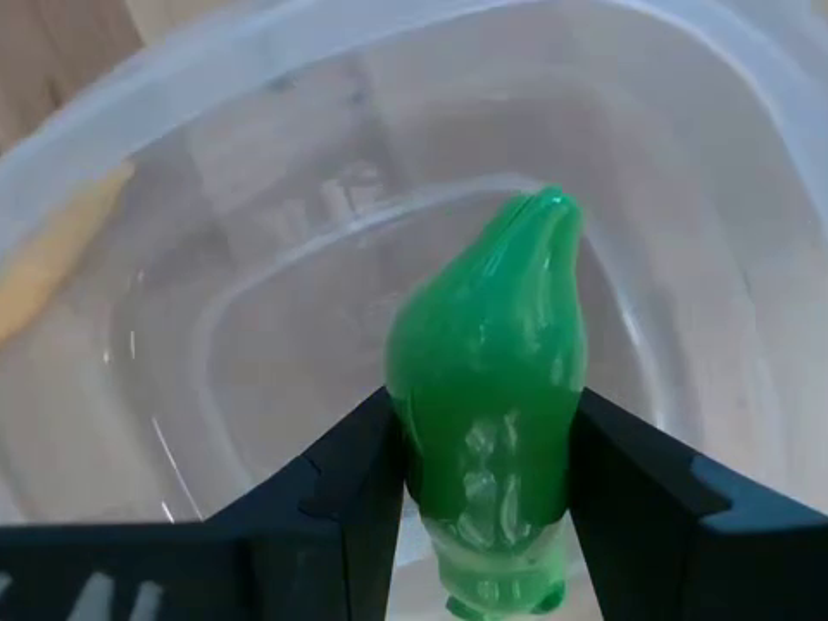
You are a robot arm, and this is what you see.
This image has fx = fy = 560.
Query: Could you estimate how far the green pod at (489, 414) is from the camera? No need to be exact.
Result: 84 mm
